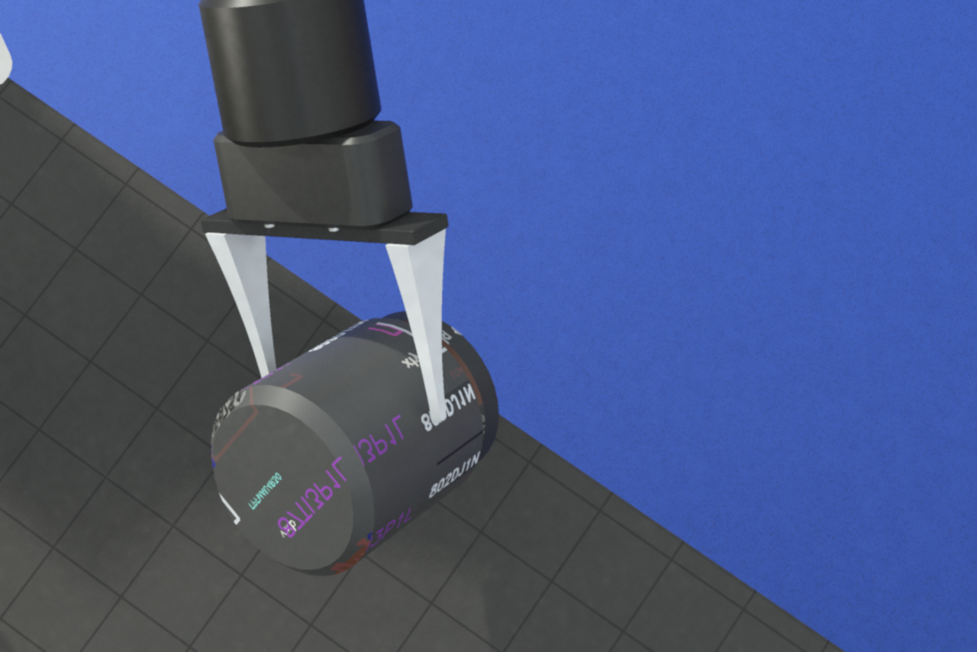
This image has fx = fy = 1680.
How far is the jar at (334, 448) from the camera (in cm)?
72.1
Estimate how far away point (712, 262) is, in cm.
162.9
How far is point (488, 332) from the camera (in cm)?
161.7
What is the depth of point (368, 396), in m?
0.679
